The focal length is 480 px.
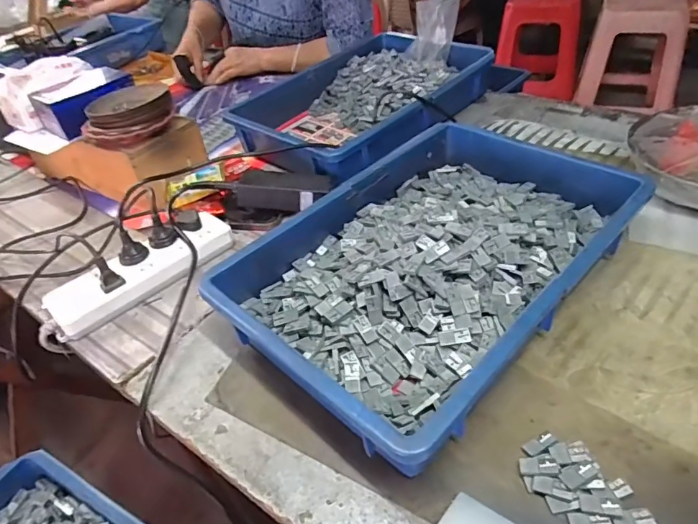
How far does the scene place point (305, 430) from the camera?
0.439 meters

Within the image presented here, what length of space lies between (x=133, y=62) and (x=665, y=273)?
4.583 ft

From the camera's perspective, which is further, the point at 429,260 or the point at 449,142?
the point at 449,142

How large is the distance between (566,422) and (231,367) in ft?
1.075

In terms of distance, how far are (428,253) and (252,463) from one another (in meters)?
0.258

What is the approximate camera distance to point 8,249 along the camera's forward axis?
0.722 m

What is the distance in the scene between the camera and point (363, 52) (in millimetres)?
1062

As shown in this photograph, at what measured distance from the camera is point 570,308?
502 millimetres

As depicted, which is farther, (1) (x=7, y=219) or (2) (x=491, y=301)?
(1) (x=7, y=219)

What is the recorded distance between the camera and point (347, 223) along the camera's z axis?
60.2cm

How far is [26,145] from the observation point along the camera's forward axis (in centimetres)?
79.0

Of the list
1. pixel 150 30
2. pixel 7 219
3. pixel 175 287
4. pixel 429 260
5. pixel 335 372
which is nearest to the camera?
pixel 335 372

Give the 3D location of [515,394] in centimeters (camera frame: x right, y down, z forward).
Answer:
(15.4, 12.2, 43.9)

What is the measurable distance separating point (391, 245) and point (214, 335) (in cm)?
22.6

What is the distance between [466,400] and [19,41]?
62.43 inches

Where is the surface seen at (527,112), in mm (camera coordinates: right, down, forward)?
(317, -266, 849)

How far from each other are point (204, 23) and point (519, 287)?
48.37 inches

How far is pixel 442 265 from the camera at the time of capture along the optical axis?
47.9 centimetres

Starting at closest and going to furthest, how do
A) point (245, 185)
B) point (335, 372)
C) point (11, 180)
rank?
point (335, 372), point (245, 185), point (11, 180)

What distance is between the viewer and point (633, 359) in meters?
0.451

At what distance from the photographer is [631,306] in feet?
1.629

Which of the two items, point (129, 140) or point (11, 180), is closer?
point (129, 140)

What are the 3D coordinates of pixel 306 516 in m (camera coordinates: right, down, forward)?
(-0.034, 0.204, 0.381)
